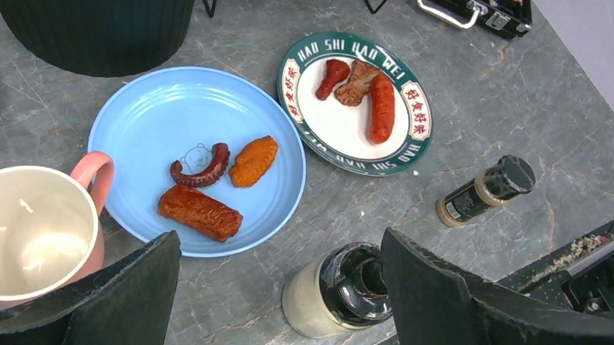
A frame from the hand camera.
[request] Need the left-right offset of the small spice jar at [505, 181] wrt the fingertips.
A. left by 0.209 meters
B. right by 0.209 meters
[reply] B.
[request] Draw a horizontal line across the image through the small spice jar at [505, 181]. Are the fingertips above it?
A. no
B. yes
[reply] A.
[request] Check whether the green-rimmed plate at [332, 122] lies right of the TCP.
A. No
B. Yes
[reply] B.
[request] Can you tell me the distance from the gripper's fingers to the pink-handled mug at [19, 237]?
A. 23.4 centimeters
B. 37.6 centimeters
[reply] A.
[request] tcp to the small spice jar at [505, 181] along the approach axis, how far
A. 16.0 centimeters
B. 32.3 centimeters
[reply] A.
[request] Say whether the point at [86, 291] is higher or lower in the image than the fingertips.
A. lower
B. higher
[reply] A.
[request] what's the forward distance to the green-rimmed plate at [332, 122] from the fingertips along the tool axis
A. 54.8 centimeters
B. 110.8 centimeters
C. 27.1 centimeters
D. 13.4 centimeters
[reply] C.
